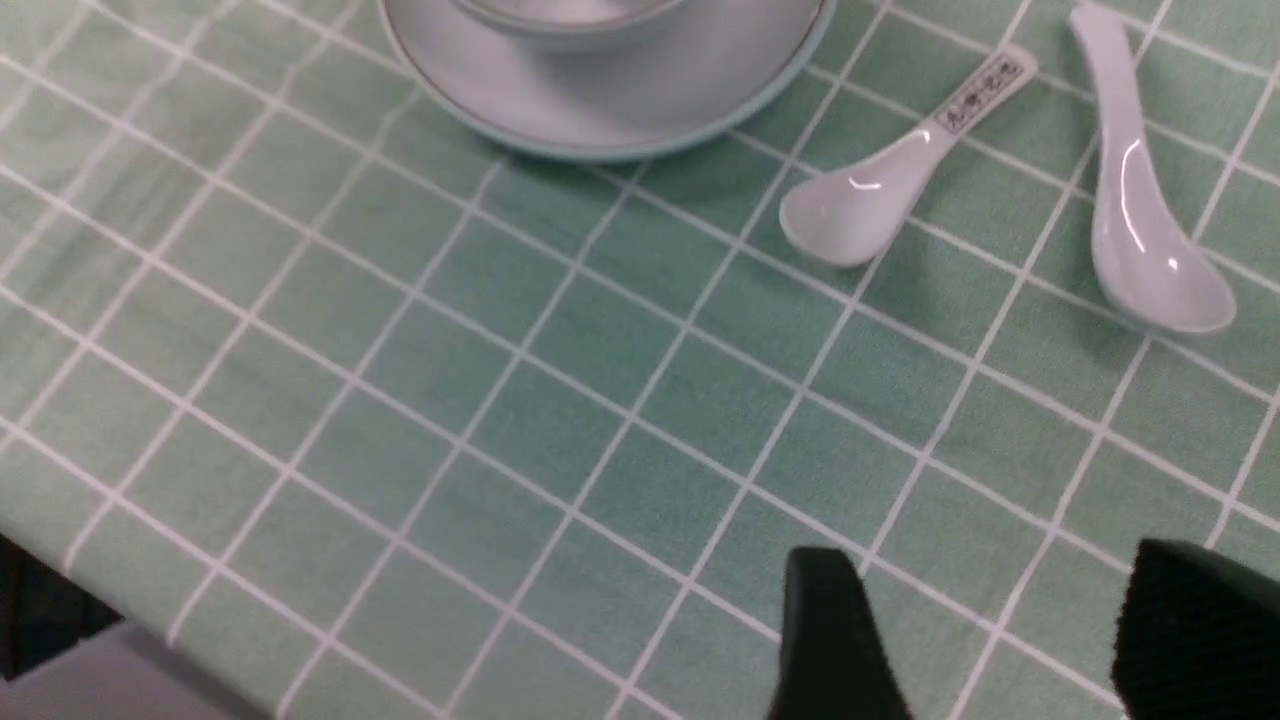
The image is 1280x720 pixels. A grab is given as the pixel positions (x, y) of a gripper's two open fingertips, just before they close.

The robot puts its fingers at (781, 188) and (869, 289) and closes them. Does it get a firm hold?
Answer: Yes

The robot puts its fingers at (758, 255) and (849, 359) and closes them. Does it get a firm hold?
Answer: No

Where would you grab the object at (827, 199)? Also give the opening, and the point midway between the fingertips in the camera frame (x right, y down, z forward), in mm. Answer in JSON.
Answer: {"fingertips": [[826, 161], [911, 252]], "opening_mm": 48, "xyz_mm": [79, -64, 342]}

